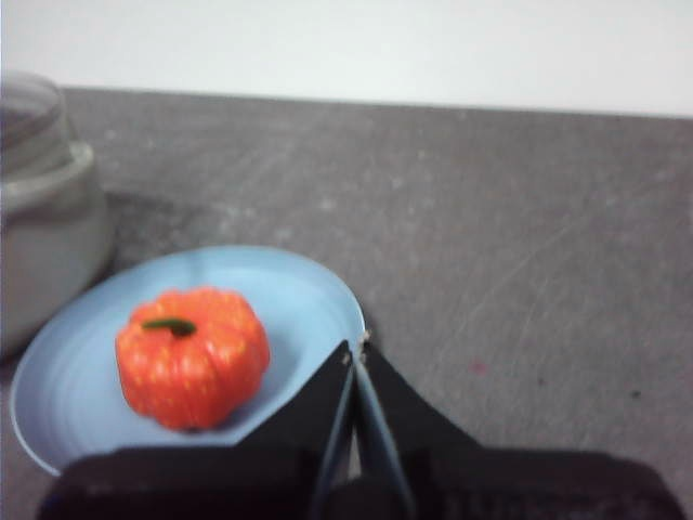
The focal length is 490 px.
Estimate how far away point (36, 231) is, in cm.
28.3
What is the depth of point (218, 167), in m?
0.567
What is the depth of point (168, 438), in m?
0.267
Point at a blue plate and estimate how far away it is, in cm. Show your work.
Position in the image: (70, 412)
Opposite edges: (14, 381), (363, 322)
Size in pixels = sqrt((363 - 14)^2 + (381 - 322)^2) = 354 px
Physical size ≈ 20.0 cm
Depth = focal length * physical size / size in pixels = 490 * 20.0 / 354 = 27.7 cm
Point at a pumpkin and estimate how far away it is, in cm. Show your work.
Position in the image: (191, 349)
Opposite edges: (186, 292), (200, 427)
Size in pixels = sqrt((200 - 186)^2 + (427 - 292)^2) = 136 px
Physical size ≈ 7.4 cm
Depth = focal length * physical size / size in pixels = 490 * 7.4 / 136 = 26.7 cm
